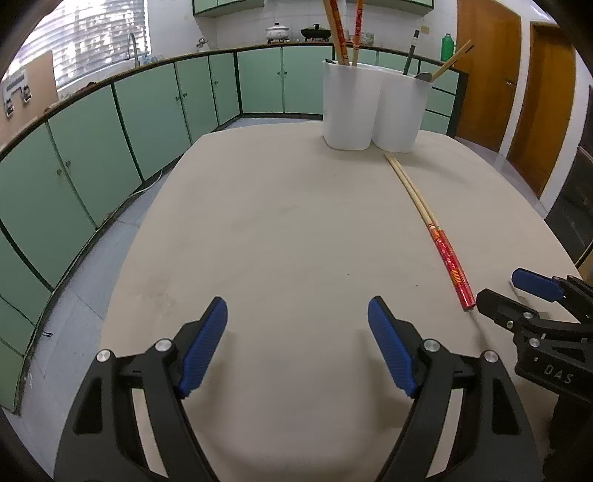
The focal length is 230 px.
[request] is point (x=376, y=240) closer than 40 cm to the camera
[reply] yes
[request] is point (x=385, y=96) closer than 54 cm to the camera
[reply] yes
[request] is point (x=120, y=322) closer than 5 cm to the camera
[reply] no
